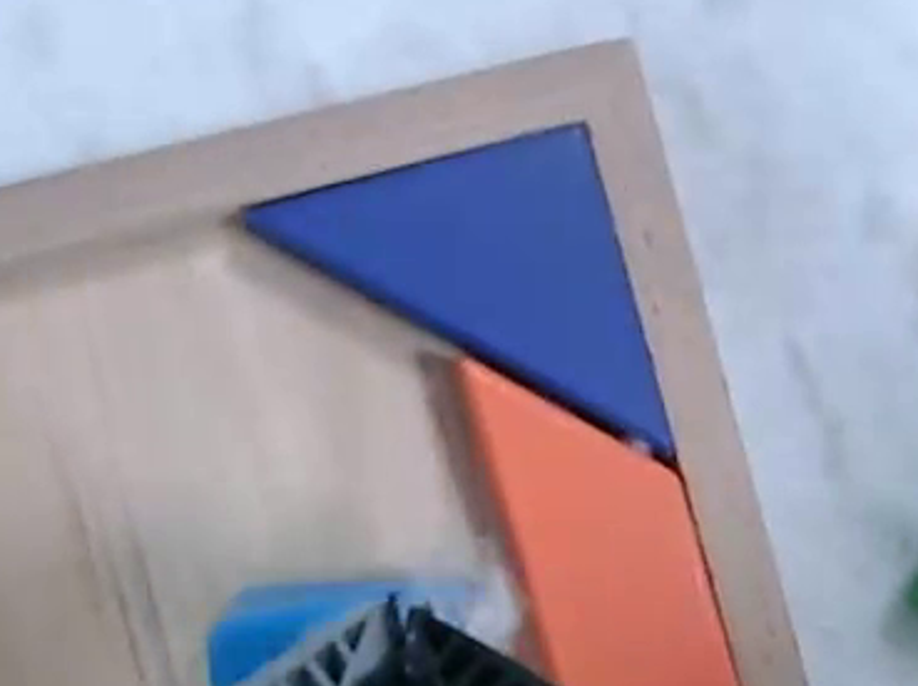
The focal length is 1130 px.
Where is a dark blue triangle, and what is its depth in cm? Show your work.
Pixel: (491, 244)
Edges: (454, 342), (575, 125)
Span in the image = sqrt((575 - 454)^2 + (342 - 125)^2) = 248 px
Physical span ≈ 3.1 cm
Depth = focal length * physical span / span in the image = 1130 * 3.1 / 248 = 14.1 cm
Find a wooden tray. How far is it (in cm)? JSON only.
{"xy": [80, 416], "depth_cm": 14.1}
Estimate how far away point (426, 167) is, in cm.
13.9
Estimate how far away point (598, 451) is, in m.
0.142
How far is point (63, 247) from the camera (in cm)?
13.7
